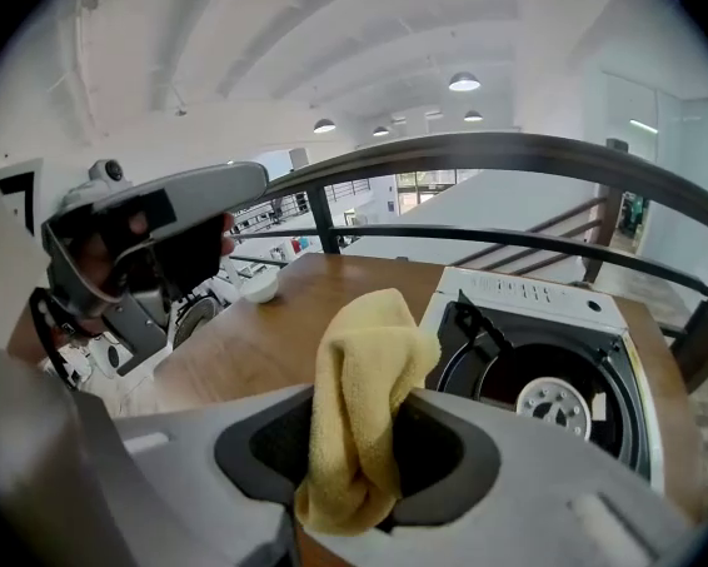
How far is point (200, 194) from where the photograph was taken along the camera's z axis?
0.083 metres

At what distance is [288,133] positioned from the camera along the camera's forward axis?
4.437 m

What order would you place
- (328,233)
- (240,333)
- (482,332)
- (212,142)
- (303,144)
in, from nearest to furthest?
(482,332)
(240,333)
(328,233)
(212,142)
(303,144)

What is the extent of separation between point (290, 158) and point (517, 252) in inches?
256.96

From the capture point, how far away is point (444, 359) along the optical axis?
146mm

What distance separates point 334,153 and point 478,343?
22.737 feet

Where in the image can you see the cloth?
(365, 351)

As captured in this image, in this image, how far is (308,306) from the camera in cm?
40.0

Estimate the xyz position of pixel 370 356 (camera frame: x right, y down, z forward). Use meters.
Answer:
(0.006, 0.028, 0.069)

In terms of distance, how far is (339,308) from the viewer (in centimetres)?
37.0

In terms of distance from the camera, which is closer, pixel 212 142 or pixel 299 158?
pixel 212 142

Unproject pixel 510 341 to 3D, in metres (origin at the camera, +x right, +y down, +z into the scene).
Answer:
(0.143, 0.051, 0.137)

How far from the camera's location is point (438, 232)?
0.479 meters

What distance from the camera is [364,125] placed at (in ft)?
17.279

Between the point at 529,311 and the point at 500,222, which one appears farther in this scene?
the point at 500,222

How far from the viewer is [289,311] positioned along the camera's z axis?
40.0cm

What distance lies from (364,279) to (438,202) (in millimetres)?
1710

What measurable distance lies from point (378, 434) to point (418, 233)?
52.8cm

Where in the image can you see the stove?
(552,308)

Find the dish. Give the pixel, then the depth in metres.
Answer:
[260,289], 0.418 metres
